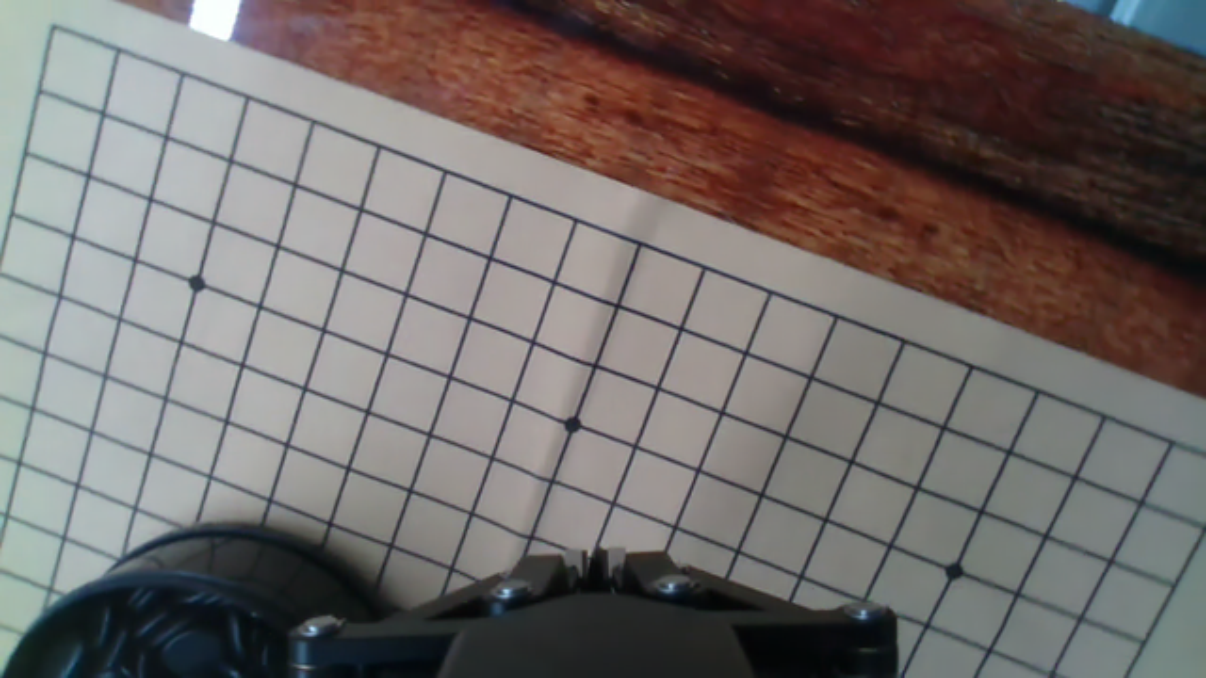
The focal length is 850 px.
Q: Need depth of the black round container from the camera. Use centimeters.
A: 27 cm
